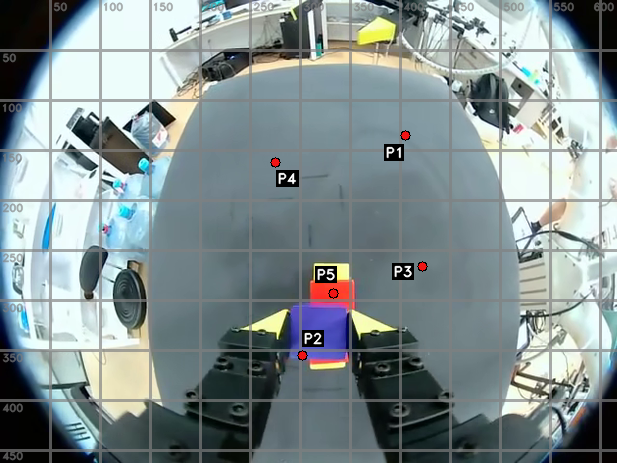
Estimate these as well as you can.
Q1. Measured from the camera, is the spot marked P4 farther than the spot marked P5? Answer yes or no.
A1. Yes.

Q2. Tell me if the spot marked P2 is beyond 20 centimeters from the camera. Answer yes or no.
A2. No.

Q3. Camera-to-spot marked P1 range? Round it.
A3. 31 centimeters.

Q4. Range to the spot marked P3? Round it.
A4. 25 centimeters.

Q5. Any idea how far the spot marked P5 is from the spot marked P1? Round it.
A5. 32 centimeters.

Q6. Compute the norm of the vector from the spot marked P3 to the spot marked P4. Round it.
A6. 27 centimeters.

